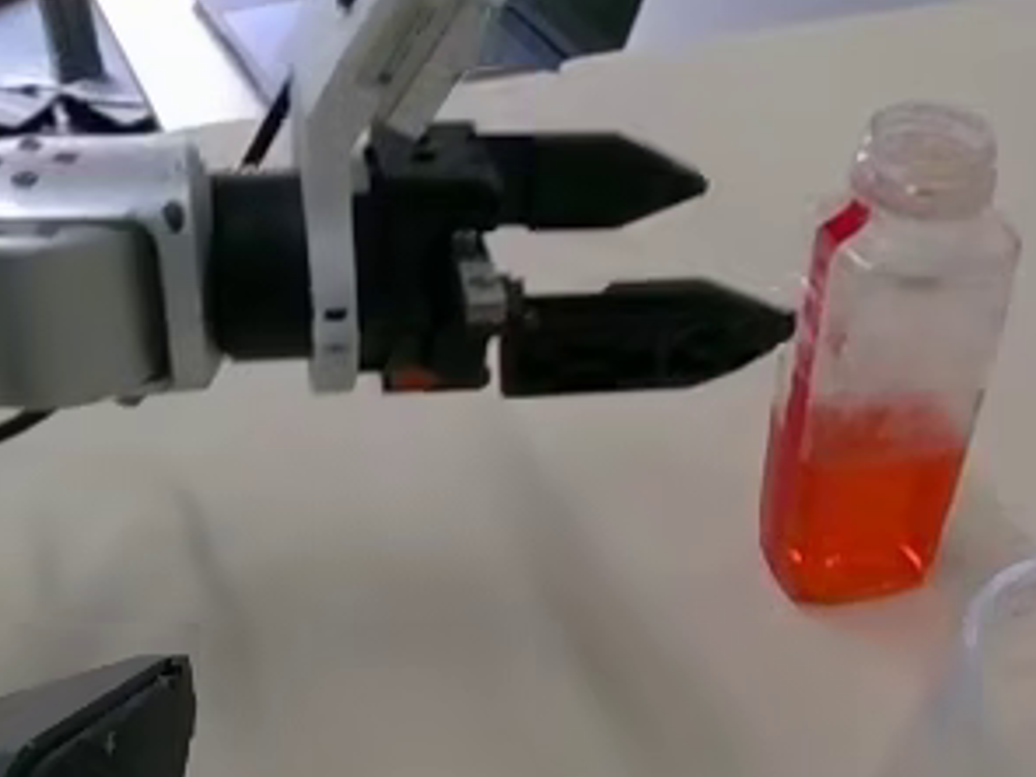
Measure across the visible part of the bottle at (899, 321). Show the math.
Physical size ≈ 15.4 cm
Endpoints: (826, 601), (955, 110)
Size in pixels = √((955 - 826)² + (601 - 110)²) = 508 px
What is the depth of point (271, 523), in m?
0.479
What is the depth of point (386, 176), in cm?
31.6
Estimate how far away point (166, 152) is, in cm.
32.5
